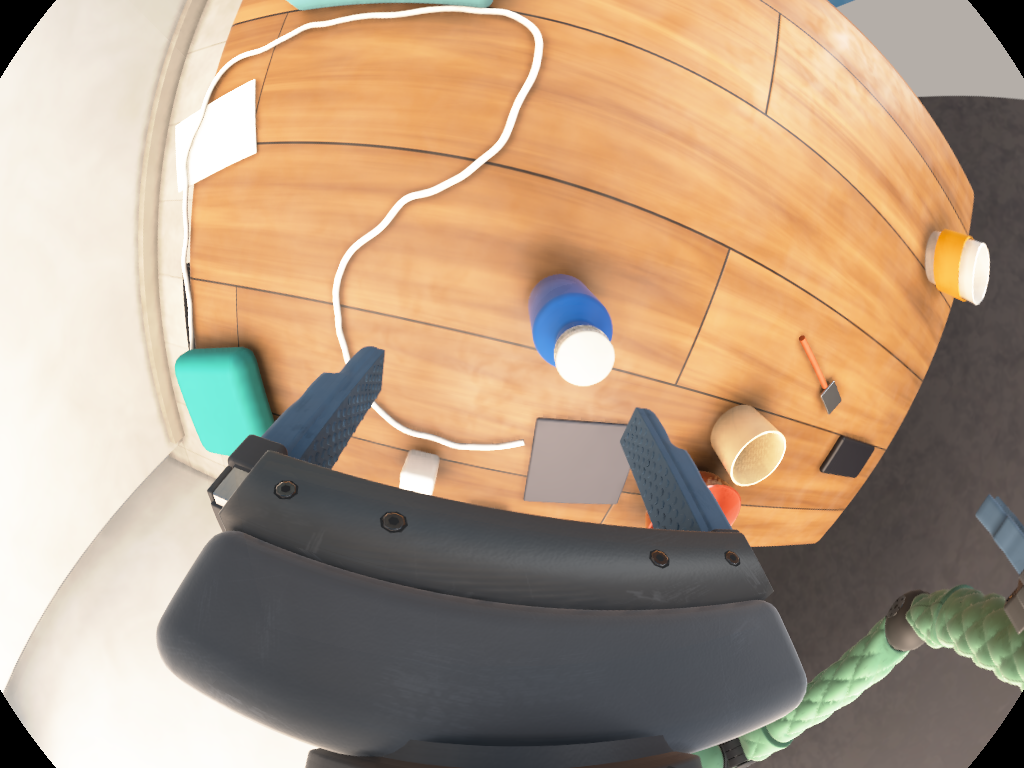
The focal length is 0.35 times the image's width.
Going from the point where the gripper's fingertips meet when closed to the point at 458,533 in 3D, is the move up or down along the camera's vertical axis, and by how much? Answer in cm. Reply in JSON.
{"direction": "down", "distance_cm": 1.9}

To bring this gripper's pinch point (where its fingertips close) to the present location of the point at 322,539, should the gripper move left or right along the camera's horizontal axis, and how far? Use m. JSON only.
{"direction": "left", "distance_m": 0.029}

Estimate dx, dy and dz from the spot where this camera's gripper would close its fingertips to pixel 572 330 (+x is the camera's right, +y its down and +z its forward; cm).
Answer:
(3.3, -3.4, 3.3)

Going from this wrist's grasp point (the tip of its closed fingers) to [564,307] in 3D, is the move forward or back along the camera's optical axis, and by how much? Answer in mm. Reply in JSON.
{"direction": "forward", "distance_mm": 55}

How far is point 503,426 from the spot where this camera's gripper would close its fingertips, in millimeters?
193

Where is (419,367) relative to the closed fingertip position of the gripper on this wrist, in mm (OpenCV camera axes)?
(-82, -21, 162)

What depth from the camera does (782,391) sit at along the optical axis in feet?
1.07

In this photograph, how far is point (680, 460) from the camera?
0.12 metres

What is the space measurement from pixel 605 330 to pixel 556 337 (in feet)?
0.10

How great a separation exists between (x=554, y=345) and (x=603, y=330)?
3.2cm

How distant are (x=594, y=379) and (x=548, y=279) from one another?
0.11 meters

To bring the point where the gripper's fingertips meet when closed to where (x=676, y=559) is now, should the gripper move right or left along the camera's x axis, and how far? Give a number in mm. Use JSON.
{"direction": "right", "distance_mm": 34}

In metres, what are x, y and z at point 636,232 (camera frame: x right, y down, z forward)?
(0.100, -0.122, 0.260)

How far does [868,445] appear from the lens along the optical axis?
358mm

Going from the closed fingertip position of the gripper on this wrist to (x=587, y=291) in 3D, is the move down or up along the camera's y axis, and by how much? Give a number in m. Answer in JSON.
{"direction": "up", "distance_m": 0.067}

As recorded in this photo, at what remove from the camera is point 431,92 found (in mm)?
208

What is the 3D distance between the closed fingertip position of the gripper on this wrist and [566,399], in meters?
0.18

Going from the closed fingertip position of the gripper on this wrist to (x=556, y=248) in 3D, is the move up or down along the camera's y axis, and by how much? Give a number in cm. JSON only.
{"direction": "up", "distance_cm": 11.3}

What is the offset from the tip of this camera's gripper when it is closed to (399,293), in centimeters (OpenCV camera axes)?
(-9.3, -8.2, 13.1)

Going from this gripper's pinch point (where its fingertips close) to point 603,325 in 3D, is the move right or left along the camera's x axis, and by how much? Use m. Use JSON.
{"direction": "right", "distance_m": 0.056}
